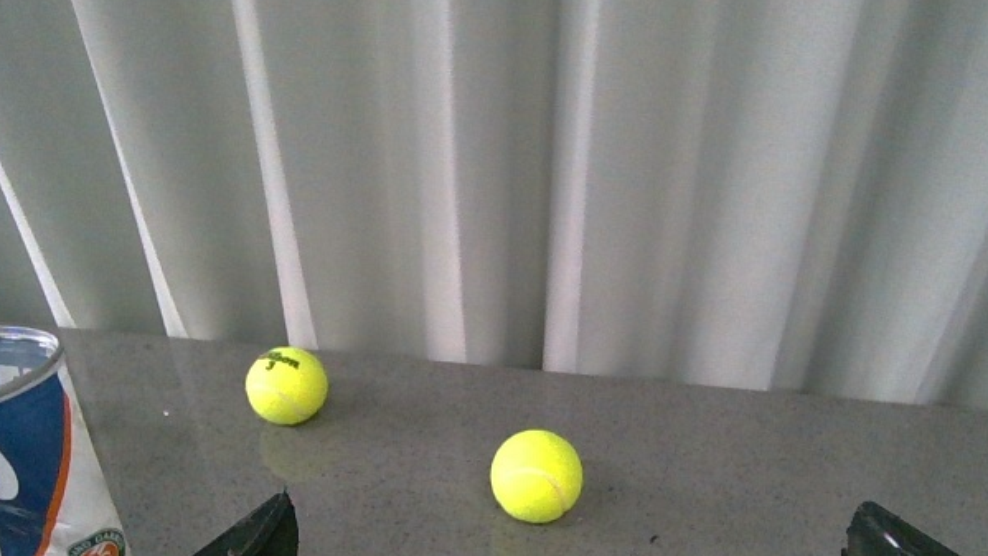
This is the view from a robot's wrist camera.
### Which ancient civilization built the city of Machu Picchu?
The Inca.

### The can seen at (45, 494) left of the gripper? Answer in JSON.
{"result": true}

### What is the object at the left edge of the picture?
It's a tube-shaped can with a blue, white and orange label.

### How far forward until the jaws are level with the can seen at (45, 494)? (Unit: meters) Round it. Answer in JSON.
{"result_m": 0.11}

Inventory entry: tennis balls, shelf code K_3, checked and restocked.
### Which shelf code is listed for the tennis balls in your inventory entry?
K_3

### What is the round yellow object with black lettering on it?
It's a tennis ball.

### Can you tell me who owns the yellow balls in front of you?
I can't tell from the photo.

